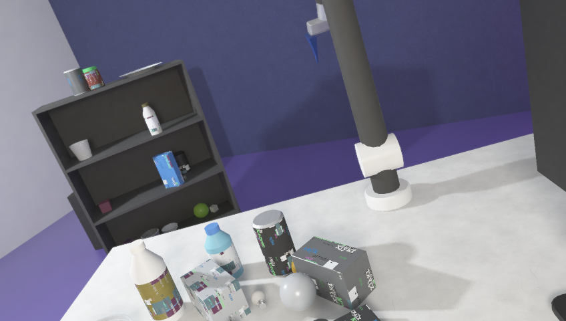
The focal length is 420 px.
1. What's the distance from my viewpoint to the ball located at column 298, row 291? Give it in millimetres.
703
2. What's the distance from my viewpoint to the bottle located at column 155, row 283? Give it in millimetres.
783
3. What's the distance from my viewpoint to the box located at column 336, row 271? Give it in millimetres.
678
